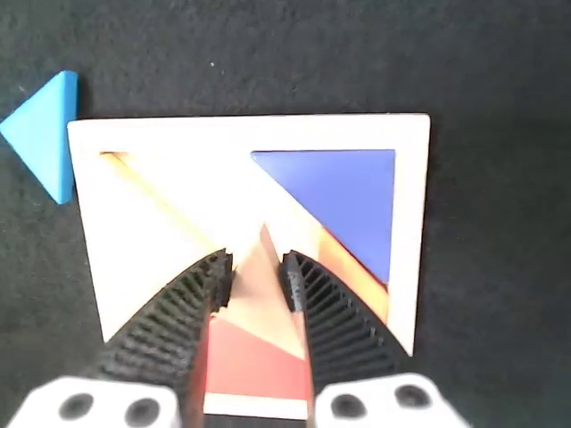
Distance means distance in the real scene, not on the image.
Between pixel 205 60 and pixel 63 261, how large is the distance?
0.098 metres

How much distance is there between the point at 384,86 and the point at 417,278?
6.7 cm

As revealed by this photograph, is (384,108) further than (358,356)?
Yes

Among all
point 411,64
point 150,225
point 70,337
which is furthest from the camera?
point 70,337

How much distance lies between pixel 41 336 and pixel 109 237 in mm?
63

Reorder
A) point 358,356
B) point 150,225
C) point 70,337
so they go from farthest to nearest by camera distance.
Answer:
point 70,337, point 150,225, point 358,356

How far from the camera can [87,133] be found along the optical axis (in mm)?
141

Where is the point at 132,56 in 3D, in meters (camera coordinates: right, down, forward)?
(-0.050, -0.052, 0.139)

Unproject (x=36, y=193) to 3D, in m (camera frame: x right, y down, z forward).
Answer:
(-0.094, -0.005, 0.157)

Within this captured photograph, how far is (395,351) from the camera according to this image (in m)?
0.089

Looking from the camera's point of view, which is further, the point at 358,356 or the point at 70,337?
the point at 70,337

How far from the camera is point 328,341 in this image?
92 mm

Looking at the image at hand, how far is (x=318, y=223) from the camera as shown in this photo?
0.464 feet

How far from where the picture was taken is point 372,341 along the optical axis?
9.2 centimetres

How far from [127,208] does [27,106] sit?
0.156 ft

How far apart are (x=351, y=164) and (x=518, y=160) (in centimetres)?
5.5

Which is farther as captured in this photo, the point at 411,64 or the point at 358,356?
the point at 411,64

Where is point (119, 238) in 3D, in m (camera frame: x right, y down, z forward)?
(-0.061, 0.012, 0.154)

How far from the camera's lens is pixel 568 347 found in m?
0.151

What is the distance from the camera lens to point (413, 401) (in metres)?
0.077

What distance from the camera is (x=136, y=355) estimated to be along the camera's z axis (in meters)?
0.086

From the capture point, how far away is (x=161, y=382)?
7.9cm

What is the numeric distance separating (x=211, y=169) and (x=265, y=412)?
0.335ft
